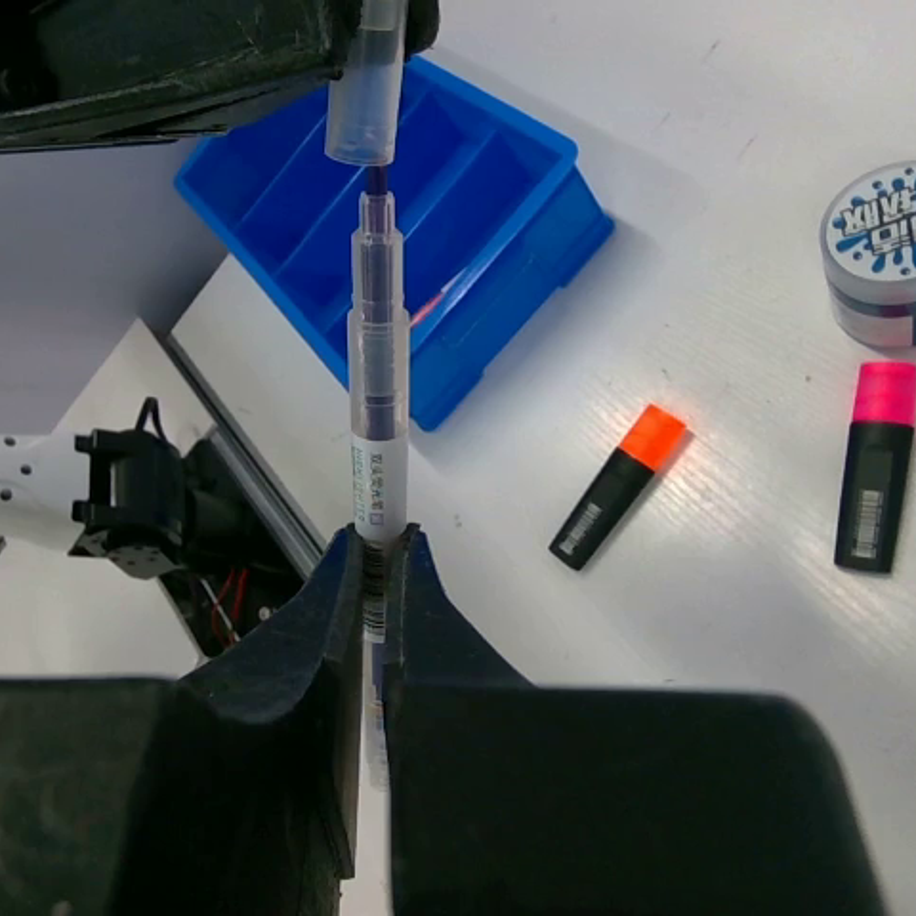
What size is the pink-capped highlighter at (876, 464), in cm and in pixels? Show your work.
Actual size ≈ 10.5 cm
Opposite edges: (861, 568), (892, 361)
Size in the image = √((892 − 861)² + (568 − 361)²) = 209 px
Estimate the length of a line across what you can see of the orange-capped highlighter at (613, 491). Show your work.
Actual size ≈ 10.4 cm
Opposite edges: (561, 560), (671, 416)
Size in the image = √((671 − 561)² + (560 − 416)²) = 181 px
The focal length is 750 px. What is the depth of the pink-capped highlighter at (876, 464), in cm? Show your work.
Depth = focal length × actual size ÷ size in the image = 750 × 10.5 ÷ 209 = 37.7 cm
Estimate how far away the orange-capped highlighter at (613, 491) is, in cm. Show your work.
Depth = focal length × actual size ÷ size in the image = 750 × 10.4 ÷ 181 = 43.1 cm
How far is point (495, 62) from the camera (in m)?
0.607
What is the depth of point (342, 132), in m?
0.106
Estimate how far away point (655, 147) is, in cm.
50.0
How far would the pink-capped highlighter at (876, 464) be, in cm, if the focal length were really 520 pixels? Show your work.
Depth = focal length × actual size ÷ size in the image = 520 × 10.5 ÷ 209 = 26.1 cm
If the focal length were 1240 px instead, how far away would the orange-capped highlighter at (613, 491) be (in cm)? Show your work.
Depth = focal length × actual size ÷ size in the image = 1240 × 10.4 ÷ 181 = 71.2 cm
